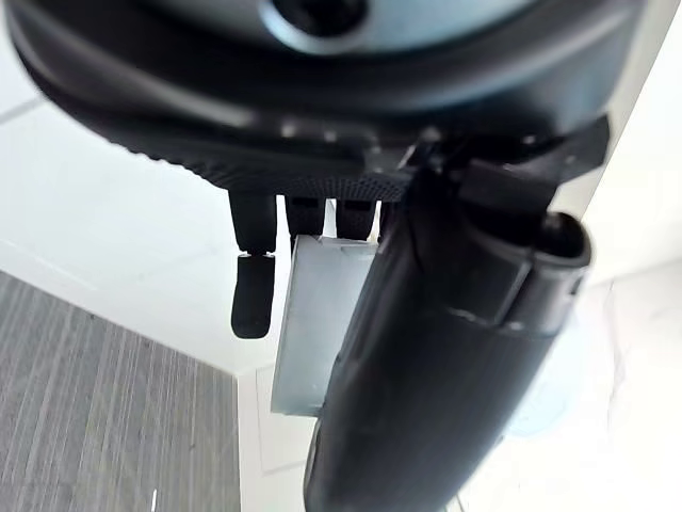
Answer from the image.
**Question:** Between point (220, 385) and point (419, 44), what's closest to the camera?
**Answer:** point (419, 44)

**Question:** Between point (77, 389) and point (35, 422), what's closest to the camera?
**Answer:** point (35, 422)

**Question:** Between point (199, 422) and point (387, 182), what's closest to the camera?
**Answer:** point (387, 182)

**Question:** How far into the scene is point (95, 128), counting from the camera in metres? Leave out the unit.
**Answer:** 0.053

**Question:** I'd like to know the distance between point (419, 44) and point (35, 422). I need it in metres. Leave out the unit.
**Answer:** 1.026

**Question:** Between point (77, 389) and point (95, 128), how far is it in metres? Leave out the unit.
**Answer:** 1.048

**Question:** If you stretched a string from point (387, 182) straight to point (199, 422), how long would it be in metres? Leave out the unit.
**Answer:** 1.376

